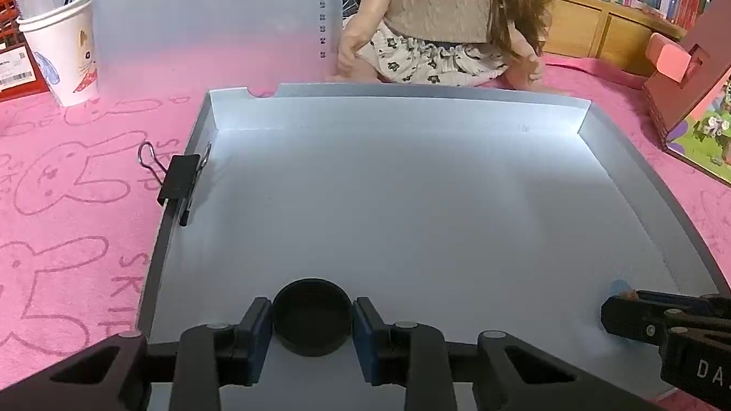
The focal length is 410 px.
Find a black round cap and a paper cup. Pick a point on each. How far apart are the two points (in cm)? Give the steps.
Black round cap: at (312, 322), depth ~ 16.0 cm
Paper cup: at (63, 54), depth ~ 28.5 cm
Offset in the image plane ~ 28.6 cm
Depth offset = 28.5 - 16.0 = 12.5 cm
Straight-line distance = sqrt(offset in the image plane**2 + depth offset**2) = sqrt(28.6**2 + 12.5**2) = 31.2 cm
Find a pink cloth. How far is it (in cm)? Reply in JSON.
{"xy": [46, 216], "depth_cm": 22.0}
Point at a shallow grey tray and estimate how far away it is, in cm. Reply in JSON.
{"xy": [426, 206], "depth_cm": 22.2}
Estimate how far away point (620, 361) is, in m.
0.150
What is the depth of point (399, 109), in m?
0.265
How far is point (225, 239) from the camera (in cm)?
20.3
